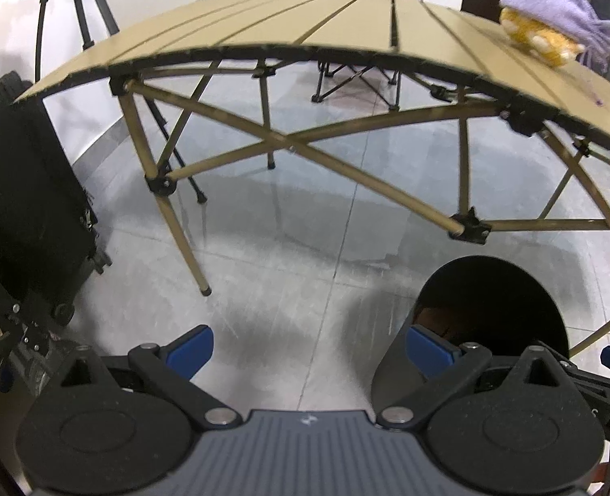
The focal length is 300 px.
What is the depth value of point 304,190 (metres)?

0.79

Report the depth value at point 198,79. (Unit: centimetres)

133

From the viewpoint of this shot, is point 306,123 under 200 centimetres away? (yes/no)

yes

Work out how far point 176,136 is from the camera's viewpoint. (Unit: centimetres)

39

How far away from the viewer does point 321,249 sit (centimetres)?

67

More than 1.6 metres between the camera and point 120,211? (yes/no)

no

